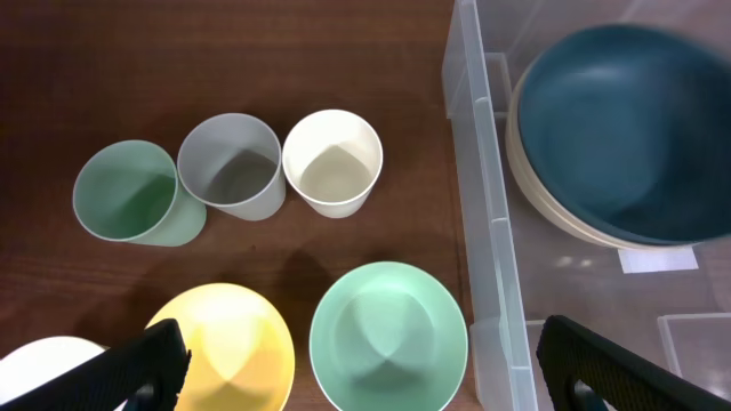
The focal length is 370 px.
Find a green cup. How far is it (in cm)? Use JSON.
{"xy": [390, 330], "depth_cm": 32.6}
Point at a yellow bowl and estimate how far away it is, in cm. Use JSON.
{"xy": [237, 337], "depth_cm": 32.0}
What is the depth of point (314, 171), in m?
0.353
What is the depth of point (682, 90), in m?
0.326
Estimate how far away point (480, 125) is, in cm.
24.5
